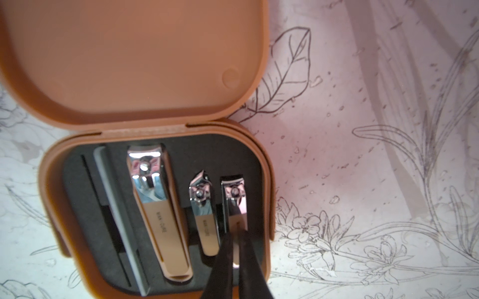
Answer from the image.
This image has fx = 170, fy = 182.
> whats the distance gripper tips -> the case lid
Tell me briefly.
It measures 4.1 inches.
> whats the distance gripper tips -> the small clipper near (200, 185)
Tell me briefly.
It measures 1.5 inches.
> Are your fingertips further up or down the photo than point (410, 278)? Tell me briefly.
The fingertips are further up in the photo.
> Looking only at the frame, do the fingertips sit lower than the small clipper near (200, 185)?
Yes.
